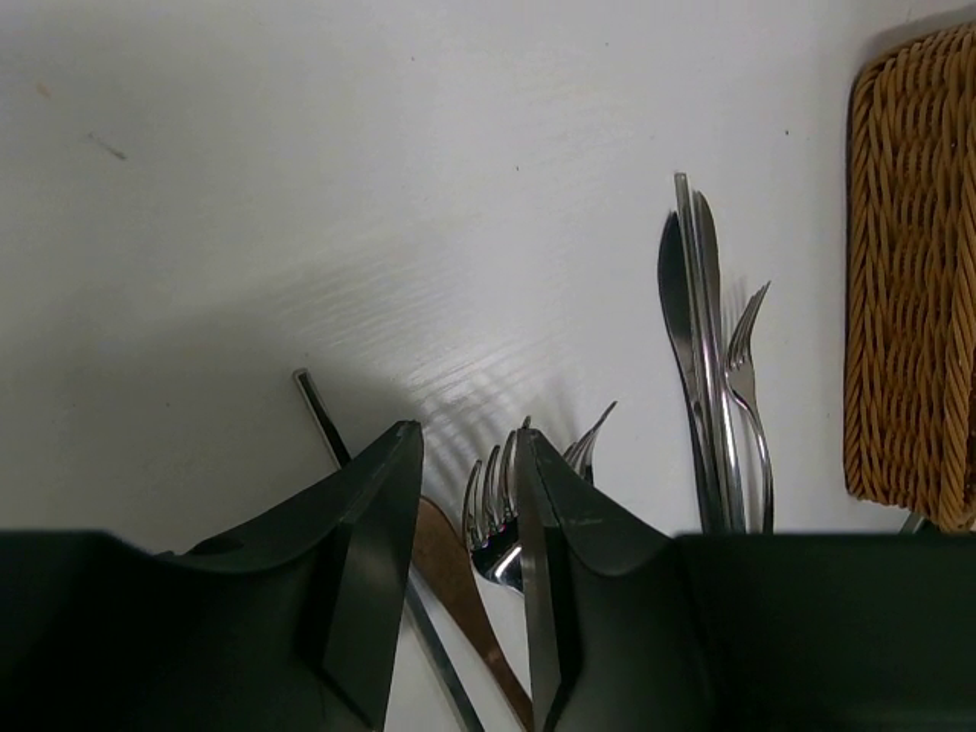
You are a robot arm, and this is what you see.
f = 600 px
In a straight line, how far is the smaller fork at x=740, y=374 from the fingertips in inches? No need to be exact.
7
